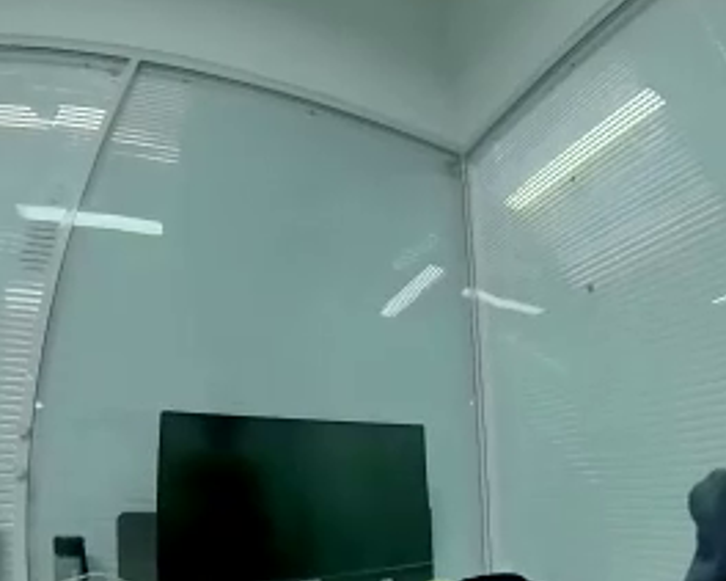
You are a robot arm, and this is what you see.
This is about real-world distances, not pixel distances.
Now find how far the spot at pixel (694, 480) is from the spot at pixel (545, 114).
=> ~124.9 cm.
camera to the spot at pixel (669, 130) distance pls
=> ~89.8 cm.
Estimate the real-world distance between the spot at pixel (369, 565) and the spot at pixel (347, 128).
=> ~146.4 cm.
